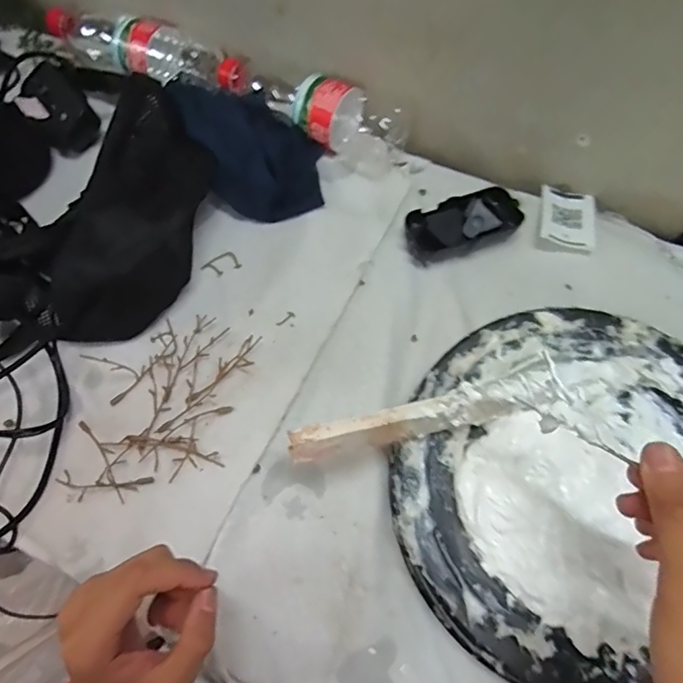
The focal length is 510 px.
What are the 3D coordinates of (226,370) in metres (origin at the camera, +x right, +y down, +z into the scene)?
(-0.101, 0.025, 0.453)

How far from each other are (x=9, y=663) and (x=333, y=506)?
485 millimetres

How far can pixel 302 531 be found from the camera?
0.405m

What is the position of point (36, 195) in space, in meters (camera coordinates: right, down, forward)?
(-0.330, -0.158, 0.556)

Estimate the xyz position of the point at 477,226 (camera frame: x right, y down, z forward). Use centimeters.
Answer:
(13.2, -11.2, 50.1)

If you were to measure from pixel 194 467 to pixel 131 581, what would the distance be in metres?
0.140

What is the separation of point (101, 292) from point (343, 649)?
34.0cm

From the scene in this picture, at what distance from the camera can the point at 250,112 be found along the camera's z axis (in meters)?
0.521

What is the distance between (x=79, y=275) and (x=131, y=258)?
0.147 ft

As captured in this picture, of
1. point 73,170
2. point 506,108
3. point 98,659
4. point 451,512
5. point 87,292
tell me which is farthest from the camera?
point 73,170

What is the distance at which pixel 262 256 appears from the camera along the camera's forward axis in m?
0.503

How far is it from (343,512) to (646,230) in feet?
1.331

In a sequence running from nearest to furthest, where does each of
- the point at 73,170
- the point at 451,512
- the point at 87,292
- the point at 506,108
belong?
the point at 451,512 < the point at 87,292 < the point at 506,108 < the point at 73,170

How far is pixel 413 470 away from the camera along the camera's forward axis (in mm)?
379

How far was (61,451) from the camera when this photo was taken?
0.436m

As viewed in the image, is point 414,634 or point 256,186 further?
point 256,186

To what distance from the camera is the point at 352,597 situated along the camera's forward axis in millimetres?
379

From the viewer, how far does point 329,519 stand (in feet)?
1.333

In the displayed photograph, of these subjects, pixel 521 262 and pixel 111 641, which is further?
pixel 521 262

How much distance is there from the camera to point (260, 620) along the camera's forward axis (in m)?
0.379

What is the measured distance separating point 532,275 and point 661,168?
15.2 centimetres

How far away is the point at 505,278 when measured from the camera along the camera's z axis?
19.04 inches
